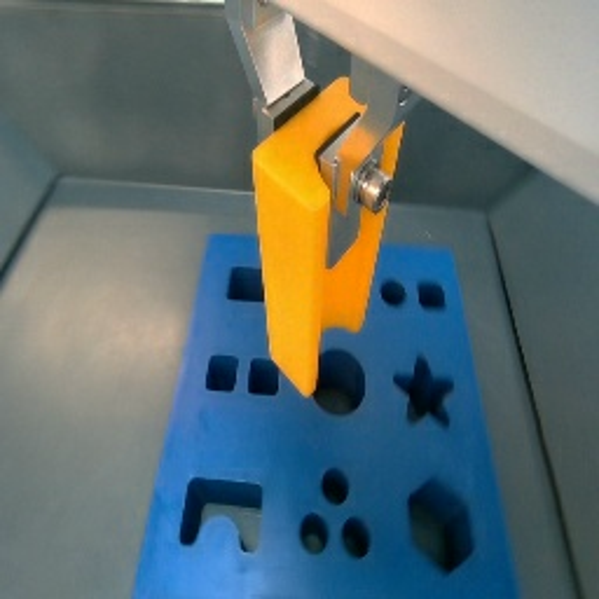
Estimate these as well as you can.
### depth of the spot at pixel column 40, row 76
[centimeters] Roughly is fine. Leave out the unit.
39

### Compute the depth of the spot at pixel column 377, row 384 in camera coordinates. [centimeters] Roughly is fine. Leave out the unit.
28

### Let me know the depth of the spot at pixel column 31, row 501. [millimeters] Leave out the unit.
285

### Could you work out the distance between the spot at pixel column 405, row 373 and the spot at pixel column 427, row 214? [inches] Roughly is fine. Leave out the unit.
8

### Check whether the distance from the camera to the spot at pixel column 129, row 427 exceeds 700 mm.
no

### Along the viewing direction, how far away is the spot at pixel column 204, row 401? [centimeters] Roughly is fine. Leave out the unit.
27

